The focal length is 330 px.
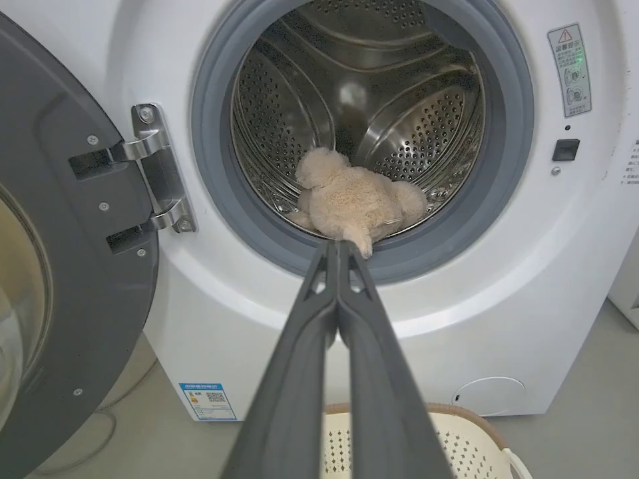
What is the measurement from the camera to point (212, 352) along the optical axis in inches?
18.91

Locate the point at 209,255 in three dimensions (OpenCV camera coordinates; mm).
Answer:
(-138, 20, 412)

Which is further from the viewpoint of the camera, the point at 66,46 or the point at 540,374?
the point at 540,374

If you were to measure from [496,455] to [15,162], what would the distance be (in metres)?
0.574

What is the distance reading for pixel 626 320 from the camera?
682mm

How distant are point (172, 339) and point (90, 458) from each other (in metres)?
0.334

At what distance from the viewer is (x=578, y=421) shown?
52.4 cm

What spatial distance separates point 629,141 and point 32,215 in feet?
1.728

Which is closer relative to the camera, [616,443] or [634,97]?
[634,97]

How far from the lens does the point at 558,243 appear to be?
1.130 feet

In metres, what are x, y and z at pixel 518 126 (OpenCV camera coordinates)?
(0.192, -0.109, 0.295)

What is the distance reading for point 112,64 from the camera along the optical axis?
0.289m

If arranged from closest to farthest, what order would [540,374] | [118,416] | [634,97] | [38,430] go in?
[634,97] → [38,430] → [540,374] → [118,416]

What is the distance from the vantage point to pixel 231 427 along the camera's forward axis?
599 mm

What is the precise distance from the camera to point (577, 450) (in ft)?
1.598

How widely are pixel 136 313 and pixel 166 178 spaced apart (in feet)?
0.477

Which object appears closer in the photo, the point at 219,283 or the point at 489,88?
the point at 489,88

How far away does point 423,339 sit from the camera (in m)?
0.433

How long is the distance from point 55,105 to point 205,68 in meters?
0.120

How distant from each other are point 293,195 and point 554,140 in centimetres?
35.9

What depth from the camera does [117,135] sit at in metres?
0.302

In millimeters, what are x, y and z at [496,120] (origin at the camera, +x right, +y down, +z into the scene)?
(181, -123, 317)

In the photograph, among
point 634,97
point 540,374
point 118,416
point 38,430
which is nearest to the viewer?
point 634,97
